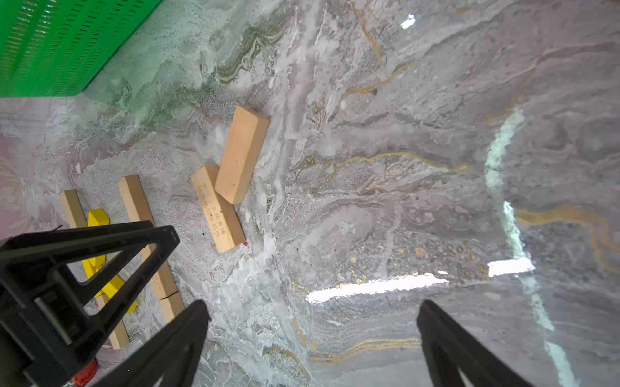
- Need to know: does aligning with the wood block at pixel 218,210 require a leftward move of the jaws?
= yes
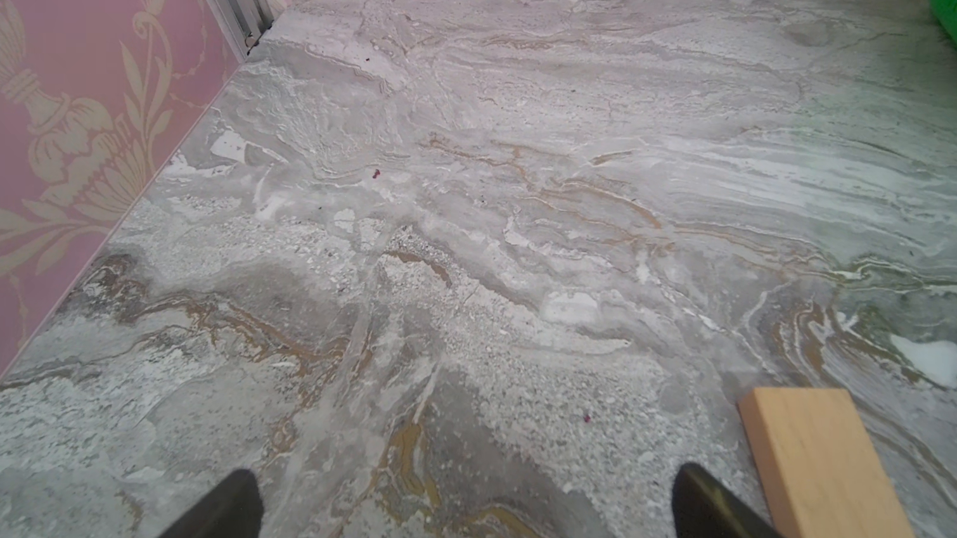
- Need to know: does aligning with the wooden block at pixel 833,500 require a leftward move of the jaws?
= no
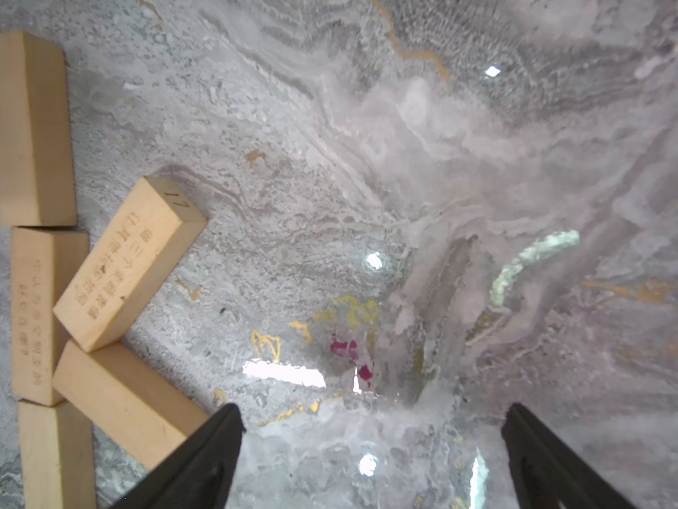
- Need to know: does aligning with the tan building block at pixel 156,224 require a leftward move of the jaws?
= yes
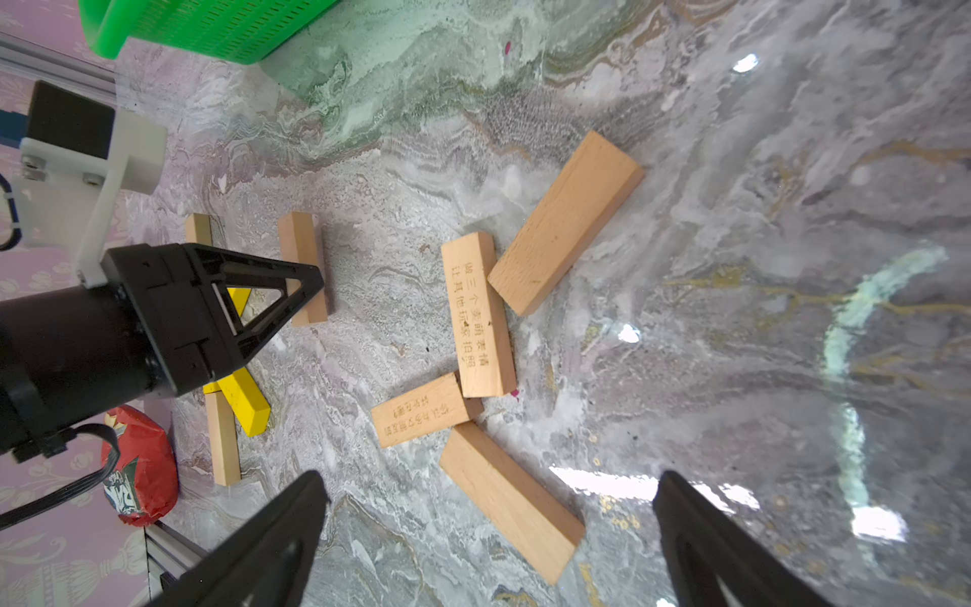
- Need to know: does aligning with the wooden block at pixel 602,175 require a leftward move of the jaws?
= no
